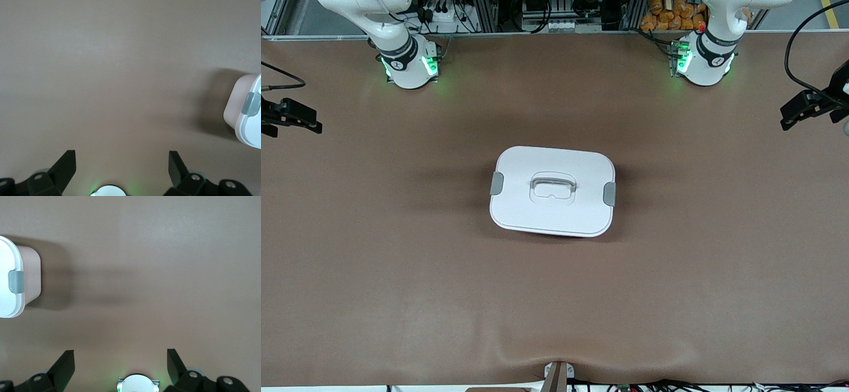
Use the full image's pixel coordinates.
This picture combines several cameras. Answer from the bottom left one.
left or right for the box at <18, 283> Left.
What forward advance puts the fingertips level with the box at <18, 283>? 28.7 centimeters.
